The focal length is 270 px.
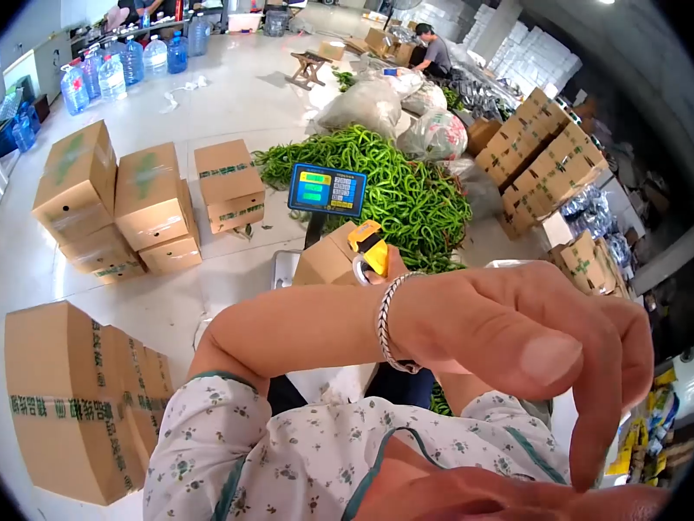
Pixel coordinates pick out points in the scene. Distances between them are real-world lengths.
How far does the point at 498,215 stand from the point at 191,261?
5.703 ft

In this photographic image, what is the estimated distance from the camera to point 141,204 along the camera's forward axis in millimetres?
560

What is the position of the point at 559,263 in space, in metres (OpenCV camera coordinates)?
(1.210, 0.011, 1.156)

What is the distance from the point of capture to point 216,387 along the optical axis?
0.564ft

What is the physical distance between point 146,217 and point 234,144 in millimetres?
539

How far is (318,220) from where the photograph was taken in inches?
37.30

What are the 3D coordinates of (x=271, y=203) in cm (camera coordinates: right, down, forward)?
(-34.2, -26.0, 115.1)

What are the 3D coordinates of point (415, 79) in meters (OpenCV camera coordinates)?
(0.620, -1.633, 1.938)

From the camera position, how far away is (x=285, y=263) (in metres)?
0.926

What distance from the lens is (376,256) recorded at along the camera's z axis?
560mm

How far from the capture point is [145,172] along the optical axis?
573 mm

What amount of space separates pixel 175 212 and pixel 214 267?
302mm

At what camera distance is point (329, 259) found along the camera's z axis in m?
0.638

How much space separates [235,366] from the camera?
0.206 m

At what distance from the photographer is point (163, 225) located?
2.190 feet
